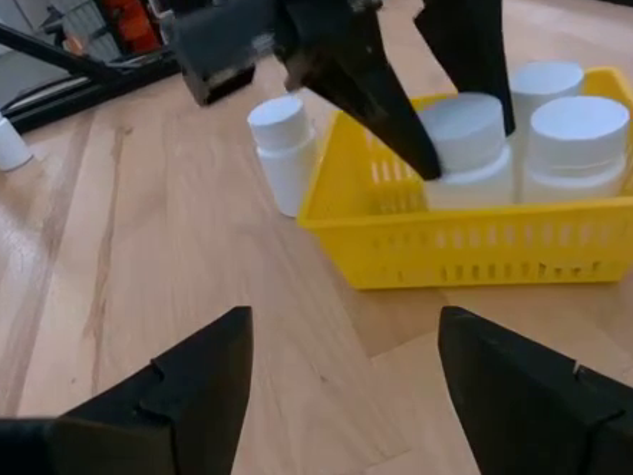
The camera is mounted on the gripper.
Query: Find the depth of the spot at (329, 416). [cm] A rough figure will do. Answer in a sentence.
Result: Relative to the camera, the spot at (329, 416) sits at a depth of 20 centimeters.
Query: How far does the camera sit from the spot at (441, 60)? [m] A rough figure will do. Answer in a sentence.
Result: The estimated depth of the spot at (441, 60) from the camera is 0.23 meters.
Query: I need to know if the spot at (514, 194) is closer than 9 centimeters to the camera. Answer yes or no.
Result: No
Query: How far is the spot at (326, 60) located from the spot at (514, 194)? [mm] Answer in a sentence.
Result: The actual distance between the spot at (326, 60) and the spot at (514, 194) is close to 103 millimeters.
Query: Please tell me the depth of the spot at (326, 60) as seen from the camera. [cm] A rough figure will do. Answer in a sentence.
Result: Along the camera's viewing axis, the spot at (326, 60) is 19 centimeters out.
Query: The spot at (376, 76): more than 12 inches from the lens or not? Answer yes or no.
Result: No
